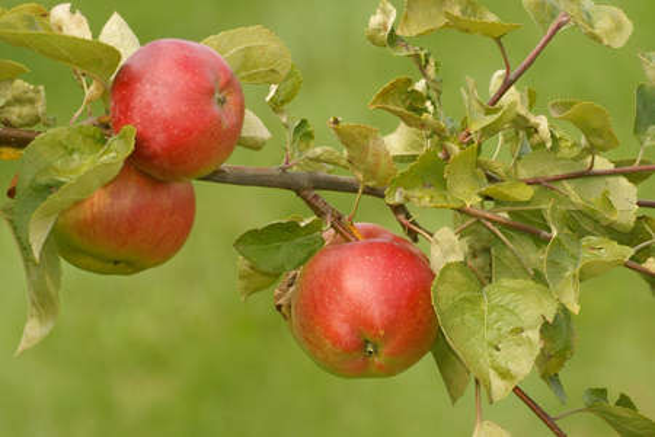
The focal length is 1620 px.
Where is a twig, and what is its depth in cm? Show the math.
Position in the image: (521, 66)
Endpoints: (459, 139), (565, 12)
Apparent size = √((565 - 459)² + (139 - 12)²) = 165 px
Real size ≈ 8.8 cm
Depth = focal length · real size / apparent size = 1620 · 8.8 / 165 = 86.4 cm
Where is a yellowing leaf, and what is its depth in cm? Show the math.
Position in the image: (253, 54)
Endpoints: (210, 37), (290, 69)
Apparent size = √((290 - 210)² + (69 - 37)²) = 86 px
Real size ≈ 4.4 cm
Depth = focal length · real size / apparent size = 1620 · 4.4 / 86 = 82.9 cm
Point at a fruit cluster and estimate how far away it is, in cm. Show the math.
Position in the image: (157, 162)
Endpoints: (102, 273), (207, 48)
Apparent size = √((207 - 102)² + (273 - 48)²) = 248 px
Real size ≈ 11.9 cm
Depth = focal length · real size / apparent size = 1620 · 11.9 / 248 = 77.7 cm
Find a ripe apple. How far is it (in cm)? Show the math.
Position in the image: (364, 308)
Endpoints: (283, 310), (431, 306)
Apparent size = √((431 - 283)² + (310 - 306)²) = 148 px
Real size ≈ 7.9 cm
Depth = focal length · real size / apparent size = 1620 · 7.9 / 148 = 86.5 cm
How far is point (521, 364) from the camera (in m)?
0.776
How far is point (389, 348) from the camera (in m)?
0.858
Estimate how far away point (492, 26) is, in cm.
81.9
